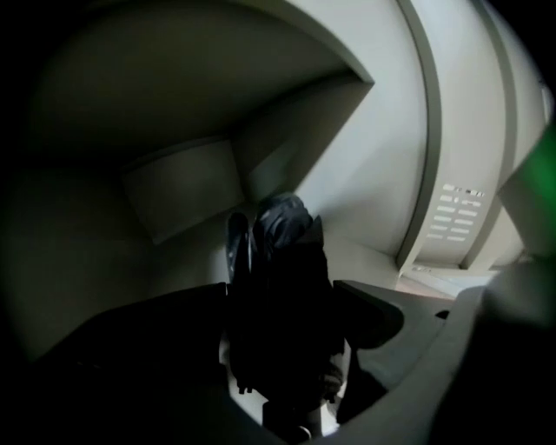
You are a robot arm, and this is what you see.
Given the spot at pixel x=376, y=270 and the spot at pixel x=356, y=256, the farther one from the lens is the spot at pixel x=356, y=256.
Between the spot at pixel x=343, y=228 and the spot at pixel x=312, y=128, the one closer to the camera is the spot at pixel x=312, y=128.
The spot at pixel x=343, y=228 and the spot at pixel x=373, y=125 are 13.8 centimetres apart.
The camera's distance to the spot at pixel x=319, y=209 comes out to 20.5 centimetres.
